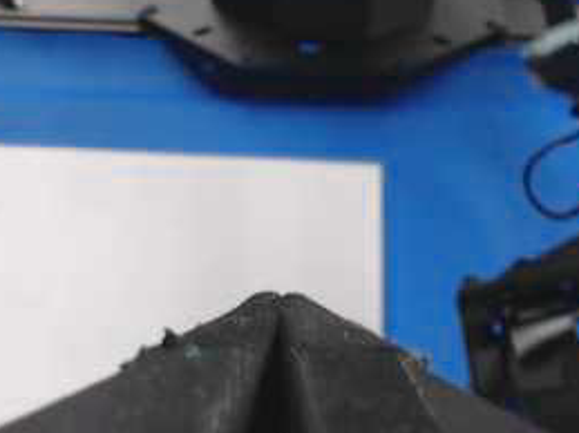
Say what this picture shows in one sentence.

A dark gripper points over a white rectangular sheet on a blue surface, with black equipment at the top and right.

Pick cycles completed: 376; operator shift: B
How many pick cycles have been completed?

376 pick cycles have been completed.

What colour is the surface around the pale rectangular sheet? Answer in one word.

Blue

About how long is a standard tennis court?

About 23.8 metres (78 feet)

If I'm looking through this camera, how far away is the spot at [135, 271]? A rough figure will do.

24 inches

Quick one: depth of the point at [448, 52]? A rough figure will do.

30 inches

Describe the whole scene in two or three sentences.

The view looks past two dark gripper fingers towards a blue surface with a flat white rectangle on it. A black piece of equipment sits along the top edge, and more dark parts and a thin curved black cable are on the right. The image is rather blurry.

